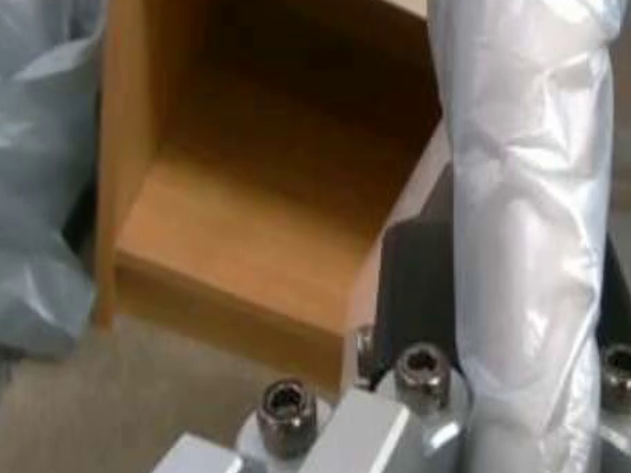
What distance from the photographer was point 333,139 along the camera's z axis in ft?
1.993

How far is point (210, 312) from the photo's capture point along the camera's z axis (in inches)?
20.37

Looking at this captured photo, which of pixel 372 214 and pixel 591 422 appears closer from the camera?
pixel 591 422

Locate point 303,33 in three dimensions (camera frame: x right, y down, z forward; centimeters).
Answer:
(-1.0, -15.0, 67.4)

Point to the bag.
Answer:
(547,39)

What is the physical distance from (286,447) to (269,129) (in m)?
0.506

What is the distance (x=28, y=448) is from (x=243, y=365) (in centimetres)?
14.7

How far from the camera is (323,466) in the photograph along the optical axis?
0.270 feet

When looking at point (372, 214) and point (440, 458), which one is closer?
point (440, 458)

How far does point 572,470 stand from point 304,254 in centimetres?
44.4

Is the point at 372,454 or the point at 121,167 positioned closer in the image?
the point at 372,454

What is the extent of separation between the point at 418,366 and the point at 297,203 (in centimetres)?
45.7

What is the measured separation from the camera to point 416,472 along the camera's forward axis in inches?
3.56

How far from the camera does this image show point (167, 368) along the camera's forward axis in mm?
525

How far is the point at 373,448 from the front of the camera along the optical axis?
0.083 m

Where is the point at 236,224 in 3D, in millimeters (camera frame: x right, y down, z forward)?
(-57, -8, 528)

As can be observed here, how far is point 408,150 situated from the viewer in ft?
2.060

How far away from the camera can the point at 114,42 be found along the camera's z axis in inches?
15.69
